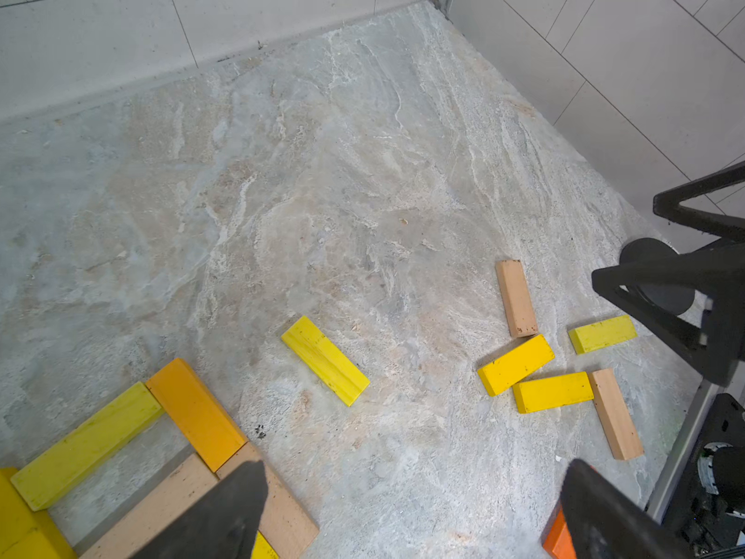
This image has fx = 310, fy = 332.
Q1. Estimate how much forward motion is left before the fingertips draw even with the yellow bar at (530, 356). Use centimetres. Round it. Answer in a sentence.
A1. Counting only the direction the gripper points, the yellow bar at (530, 356) is ahead of the jaw tips by 22 centimetres.

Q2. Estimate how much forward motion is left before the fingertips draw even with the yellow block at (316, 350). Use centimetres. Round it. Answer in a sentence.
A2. Counting only the direction the gripper points, the yellow block at (316, 350) is ahead of the jaw tips by 17 centimetres.

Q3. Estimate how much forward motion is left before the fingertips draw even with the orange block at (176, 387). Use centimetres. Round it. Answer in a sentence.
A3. Counting only the direction the gripper points, the orange block at (176, 387) is ahead of the jaw tips by 13 centimetres.

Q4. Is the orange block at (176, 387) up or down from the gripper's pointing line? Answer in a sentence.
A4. In the gripper's own frame, the vertical direction toward the orange block at (176, 387) is down.

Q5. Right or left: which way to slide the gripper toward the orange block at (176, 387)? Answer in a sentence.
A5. Measured against the claw, the orange block at (176, 387) lies left.

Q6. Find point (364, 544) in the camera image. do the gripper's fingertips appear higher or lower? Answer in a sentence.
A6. In the camera image, the gripper's fingertips appear higher than point (364, 544).

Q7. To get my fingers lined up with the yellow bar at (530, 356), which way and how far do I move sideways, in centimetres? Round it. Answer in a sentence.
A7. The TCP must translate sideways to align with the yellow bar at (530, 356), by 13 centimetres right.

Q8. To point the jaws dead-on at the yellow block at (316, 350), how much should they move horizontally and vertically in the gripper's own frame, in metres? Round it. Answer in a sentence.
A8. In the gripper frame, pointing the fingers straight at the yellow block at (316, 350) calls for a shift of 0.09 metres left and 0.09 metres down.

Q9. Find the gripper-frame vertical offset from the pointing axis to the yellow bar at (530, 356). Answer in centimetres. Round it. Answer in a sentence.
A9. The up/down offset of the yellow bar at (530, 356) from the tool axis, in the gripper's own frame, is 13 centimetres down.

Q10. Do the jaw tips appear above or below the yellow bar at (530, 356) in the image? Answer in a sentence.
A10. In the image, the jaw tips are below the yellow bar at (530, 356).

